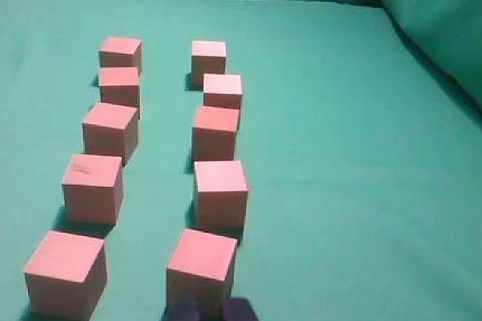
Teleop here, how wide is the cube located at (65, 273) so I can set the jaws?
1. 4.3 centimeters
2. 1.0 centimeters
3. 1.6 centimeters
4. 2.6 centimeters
1
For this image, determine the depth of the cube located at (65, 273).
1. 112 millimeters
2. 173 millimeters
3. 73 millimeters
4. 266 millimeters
4
